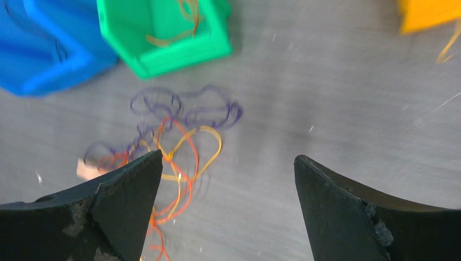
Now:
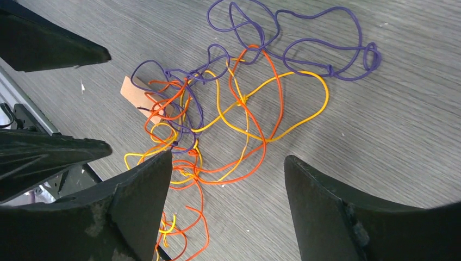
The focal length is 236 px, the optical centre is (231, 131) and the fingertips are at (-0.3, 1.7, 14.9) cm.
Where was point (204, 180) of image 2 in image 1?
[159, 220]
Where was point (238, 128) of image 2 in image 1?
[172, 175]
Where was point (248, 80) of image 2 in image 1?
[170, 141]
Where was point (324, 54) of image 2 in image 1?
[211, 114]
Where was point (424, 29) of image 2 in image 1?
[256, 89]
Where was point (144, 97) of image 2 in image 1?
[98, 171]
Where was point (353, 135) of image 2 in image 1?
[244, 158]
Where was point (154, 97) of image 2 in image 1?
[105, 170]
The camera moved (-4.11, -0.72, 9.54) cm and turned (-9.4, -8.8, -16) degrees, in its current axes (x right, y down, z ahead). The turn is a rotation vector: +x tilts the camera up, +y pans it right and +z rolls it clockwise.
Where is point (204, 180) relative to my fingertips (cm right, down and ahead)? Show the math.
Match in image 1: (159, 220)
Lens distortion: small, but the shift is too small to rely on once the turn is undone
Depth by eye ≈ 25.0 cm
Right of the camera = (x − centre x) × depth / focal length = (204 − 231) × 25.0 / 236 = -2.9 cm
Down from the camera = (y − centre y) × depth / focal length = (180 − 131) × 25.0 / 236 = 5.2 cm
From the fingertips = (right, down, depth) − fingertips = (-2.9, 5.2, 25.0) − (-0.3, 1.7, 14.9) = (-2.6, 3.5, 10.1) cm
Between the fingers? no
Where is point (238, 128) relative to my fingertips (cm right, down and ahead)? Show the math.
Match in image 1: (172, 175)
Lens distortion: small
Corrected for the turn = (172, 175) rotated by (9.4, 8.8, 16) degrees = (205, 123)
Disparity in x = 205 − 238 = -33 px
Pixels from centre = 205 − 231 = -26 px
Depth = (focal length × move right − pixels from centre × move ahead) / disparity = (236 × (-4.11) − (-26) × 9.54) / (-33) = (-969.96 − (-248.04)) / (-33) = -721.92 / (-33) = 21.9 cm
Right of the camera = (x − centre x) × depth / focal length = (238 − 231) × 21.9 / 236 = 0.6 cm
Down from the camera = (y − centre y) × depth / focal length = (128 − 131) × 21.9 / 236 = -0.3 cm
From the fingertips = (right, down, depth) − fingertips = (0.6, -0.3, 21.9) − (-0.3, 1.7, 14.9) = (0.9, -2.0, 7.0) cm
Between the fingers? no
